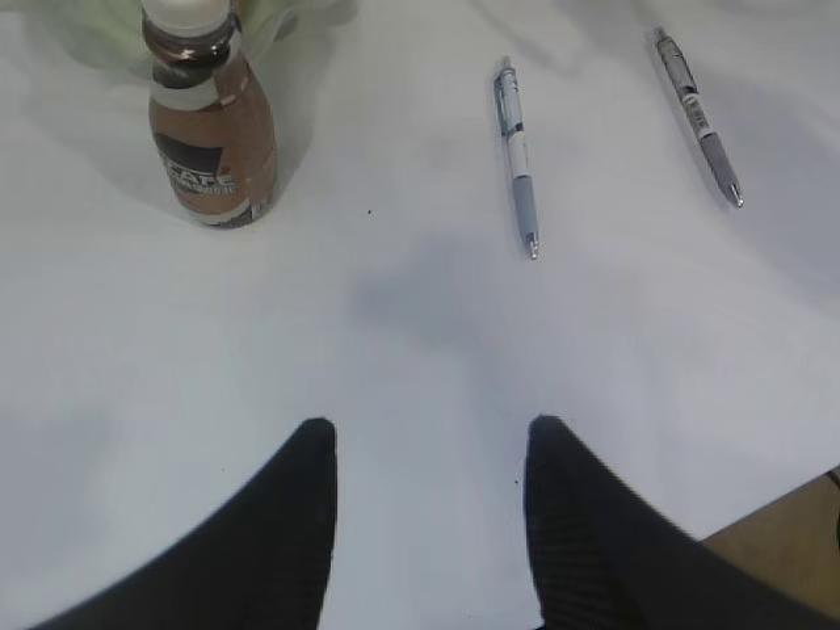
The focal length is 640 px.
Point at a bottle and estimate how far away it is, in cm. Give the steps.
Location: (211, 118)
Edge pixels: (149, 118), (268, 104)
Span in the image = √((268 − 149)² + (118 − 104)²) = 120 px
Actual span ≈ 5.4 cm
Depth = focal length × actual span ÷ span in the image = 640 × 5.4 ÷ 120 = 28.8 cm
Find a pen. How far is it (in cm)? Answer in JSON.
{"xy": [675, 62], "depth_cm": 47.3}
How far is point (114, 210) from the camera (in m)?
0.368
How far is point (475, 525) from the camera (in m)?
0.345
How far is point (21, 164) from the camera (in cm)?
36.8
